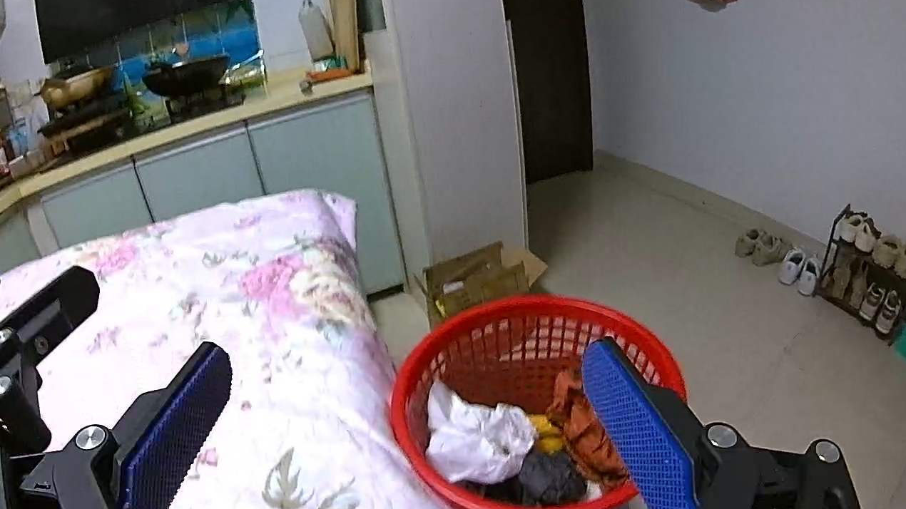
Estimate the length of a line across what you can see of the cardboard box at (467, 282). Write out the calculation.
Actual size ≈ 34.5 cm
Endpoints: (424, 299), (536, 256)
Apparent size = √((536 − 424)² + (299 − 256)²) = 120 px
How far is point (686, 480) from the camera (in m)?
0.055
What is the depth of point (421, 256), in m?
1.280
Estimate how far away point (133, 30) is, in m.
1.369
